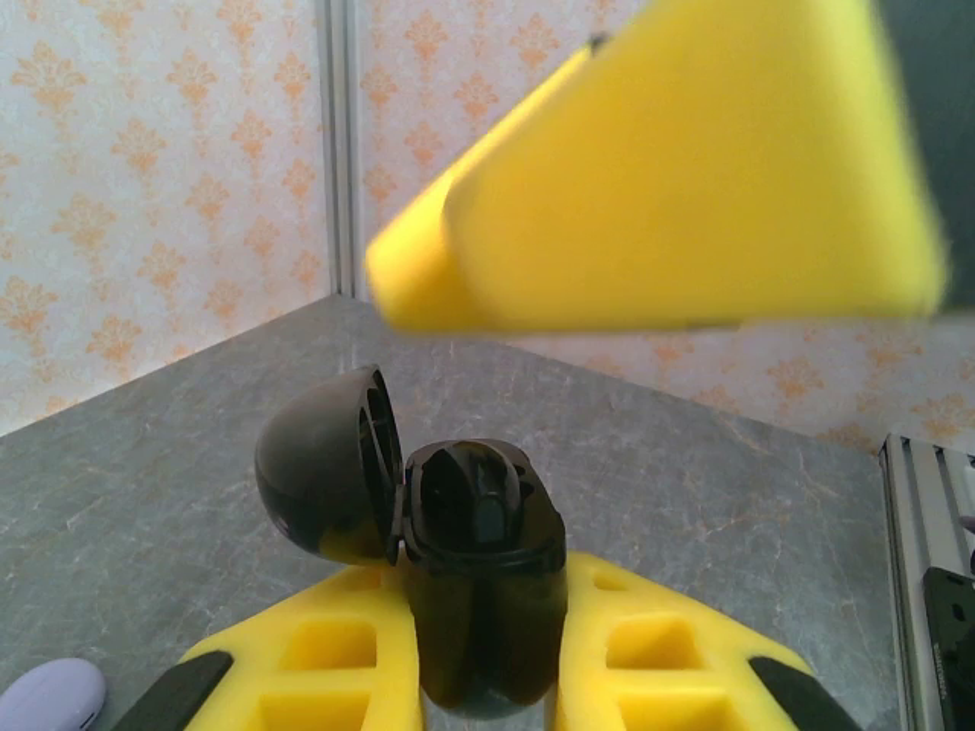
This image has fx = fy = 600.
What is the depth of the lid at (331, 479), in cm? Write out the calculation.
Real size ~ 2.1 cm
Opposite edges: (313, 389), (348, 563)
Size in the image = sqrt((348 - 313)**2 + (563 - 389)**2) = 177 px
Distance from the camera = focal length * real size / size in the image = 600 * 2.1 / 177 = 7.1 cm
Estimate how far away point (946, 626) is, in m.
0.406
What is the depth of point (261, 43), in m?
0.685
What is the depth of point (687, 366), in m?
0.714
